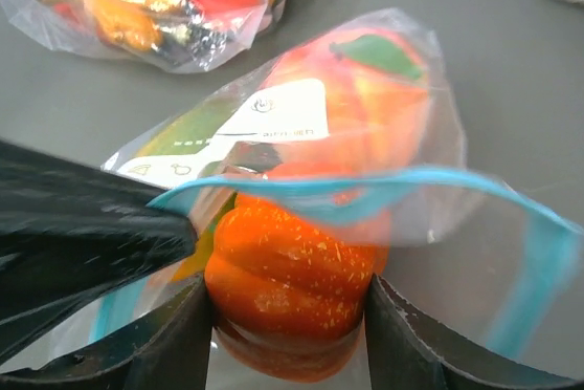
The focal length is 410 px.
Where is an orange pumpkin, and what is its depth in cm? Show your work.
Location: (288, 284)
Opposite edges: (207, 266), (360, 320)
Size in pixels = sqrt((360 - 207)**2 + (320 - 266)**2) = 162 px
Physical size ~ 5.0 cm
Distance from the camera = focal length * physical size / size in pixels = 410 * 5.0 / 162 = 12.7 cm
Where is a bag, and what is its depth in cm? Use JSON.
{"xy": [183, 22], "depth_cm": 25.4}
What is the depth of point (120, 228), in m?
0.082
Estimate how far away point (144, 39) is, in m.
0.265
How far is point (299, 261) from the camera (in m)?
0.116
